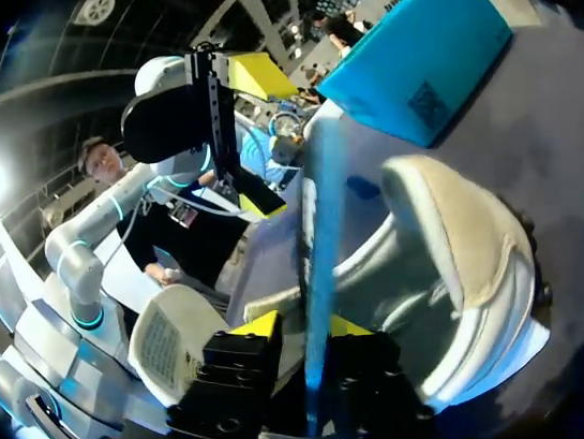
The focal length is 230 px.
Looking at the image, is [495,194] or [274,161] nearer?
[495,194]

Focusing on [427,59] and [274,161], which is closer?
[427,59]

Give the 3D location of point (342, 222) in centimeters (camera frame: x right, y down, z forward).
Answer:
(7.6, 0.5, 33.4)

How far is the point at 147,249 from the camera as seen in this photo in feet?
2.750

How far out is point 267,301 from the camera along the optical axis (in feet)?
0.382

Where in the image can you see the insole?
[320, 211]

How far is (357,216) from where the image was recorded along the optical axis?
30.6 cm

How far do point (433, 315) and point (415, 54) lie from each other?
262 mm

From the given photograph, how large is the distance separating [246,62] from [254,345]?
0.137 meters

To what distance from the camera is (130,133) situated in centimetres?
13.2

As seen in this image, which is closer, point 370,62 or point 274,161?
point 370,62

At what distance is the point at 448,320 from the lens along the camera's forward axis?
0.367ft

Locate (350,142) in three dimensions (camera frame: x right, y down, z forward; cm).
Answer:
(13.9, -18.6, 50.5)

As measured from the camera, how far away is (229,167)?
0.199 m

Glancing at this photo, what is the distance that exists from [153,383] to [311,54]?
24.843 ft

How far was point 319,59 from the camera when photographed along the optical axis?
5609mm

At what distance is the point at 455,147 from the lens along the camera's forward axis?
0.617 feet

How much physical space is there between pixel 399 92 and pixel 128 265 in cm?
351.2
